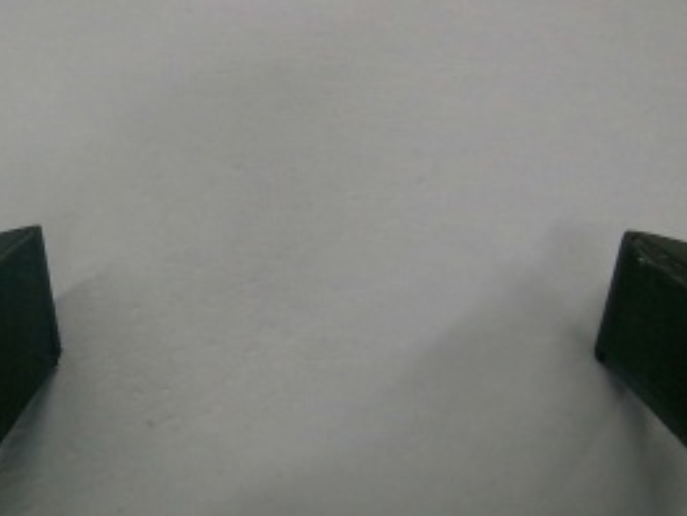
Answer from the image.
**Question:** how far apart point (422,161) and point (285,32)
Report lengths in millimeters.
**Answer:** Just about 44 mm.

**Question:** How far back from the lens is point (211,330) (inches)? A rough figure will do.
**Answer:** About 4 in.

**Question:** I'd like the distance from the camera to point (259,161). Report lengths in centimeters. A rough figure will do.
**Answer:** 11 cm, roughly.

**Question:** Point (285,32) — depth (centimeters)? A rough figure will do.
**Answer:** Around 13 cm.

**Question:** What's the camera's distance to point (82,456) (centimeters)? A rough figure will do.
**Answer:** Maybe 8 cm.

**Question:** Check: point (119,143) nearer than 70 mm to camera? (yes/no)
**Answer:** No

